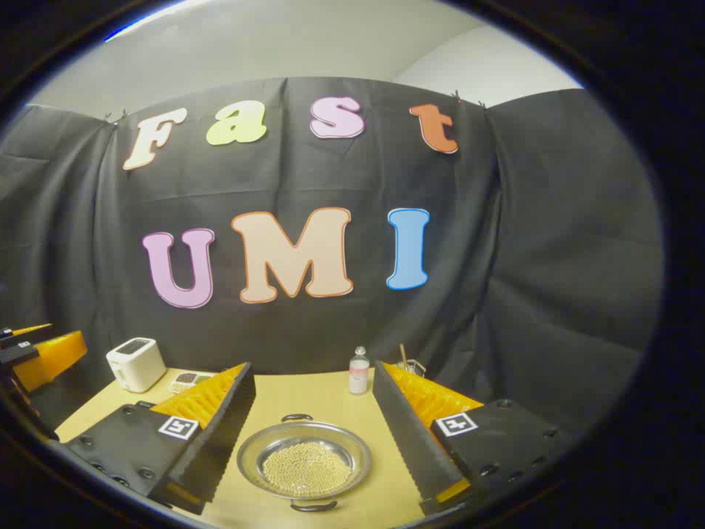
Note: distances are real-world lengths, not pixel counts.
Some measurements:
Measured point to point, the point at (x=333, y=353) and the point at (x=459, y=140) are 113.8 centimetres apart.
In the depth comparison of the point at (x=459, y=140) and the point at (x=222, y=262), the closer one is the point at (x=222, y=262).
The point at (x=487, y=192) lies at roughly 85.4 centimetres from the camera.
Taking depth into account, the point at (x=134, y=169) and the point at (x=222, y=262) are 60.1 centimetres apart.
The point at (x=409, y=153) and the point at (x=487, y=192) are 38.4 centimetres apart.
The distance between the lens and the point at (x=409, y=153) is 80.1 centimetres.
By my estimate, the point at (x=134, y=169) is 54.0 centimetres from the camera.
In this image, the depth of the point at (x=324, y=336) is roughly 78.6 centimetres.
